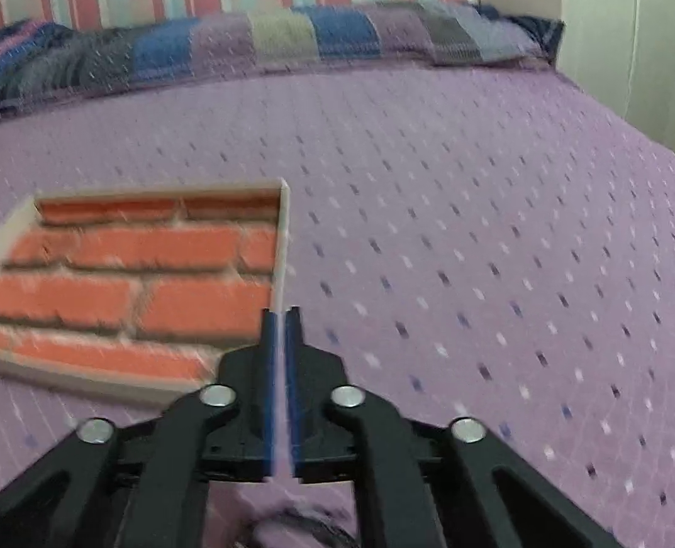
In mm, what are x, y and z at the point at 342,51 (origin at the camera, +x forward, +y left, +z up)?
(865, -29, 552)

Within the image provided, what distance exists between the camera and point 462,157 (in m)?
0.51

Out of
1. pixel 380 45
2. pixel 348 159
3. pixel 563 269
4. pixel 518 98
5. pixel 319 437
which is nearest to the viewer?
pixel 319 437

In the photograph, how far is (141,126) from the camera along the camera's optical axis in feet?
2.01

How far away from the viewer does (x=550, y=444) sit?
0.21 metres

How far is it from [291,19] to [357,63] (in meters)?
0.21

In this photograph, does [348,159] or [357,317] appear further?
[348,159]

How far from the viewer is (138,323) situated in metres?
0.28

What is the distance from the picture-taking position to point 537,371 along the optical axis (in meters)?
0.26

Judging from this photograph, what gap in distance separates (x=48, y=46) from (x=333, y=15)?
103.2 cm

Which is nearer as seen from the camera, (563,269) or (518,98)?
(563,269)

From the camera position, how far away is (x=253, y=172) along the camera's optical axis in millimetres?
461

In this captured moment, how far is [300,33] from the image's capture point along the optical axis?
0.84 metres

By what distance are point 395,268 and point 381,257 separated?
18mm

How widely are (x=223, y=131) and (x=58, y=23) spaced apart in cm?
137.7

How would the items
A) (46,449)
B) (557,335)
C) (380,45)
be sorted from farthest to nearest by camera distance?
(380,45), (557,335), (46,449)

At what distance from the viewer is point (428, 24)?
0.93 meters

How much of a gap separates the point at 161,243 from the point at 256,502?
266 mm

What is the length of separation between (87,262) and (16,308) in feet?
0.29

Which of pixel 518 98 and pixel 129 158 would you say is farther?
pixel 518 98

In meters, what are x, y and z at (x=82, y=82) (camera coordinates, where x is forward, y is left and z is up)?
(0.765, 0.659, 0.495)

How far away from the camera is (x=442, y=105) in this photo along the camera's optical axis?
676 millimetres

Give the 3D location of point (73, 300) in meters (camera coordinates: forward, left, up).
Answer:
(0.291, 0.232, -0.030)
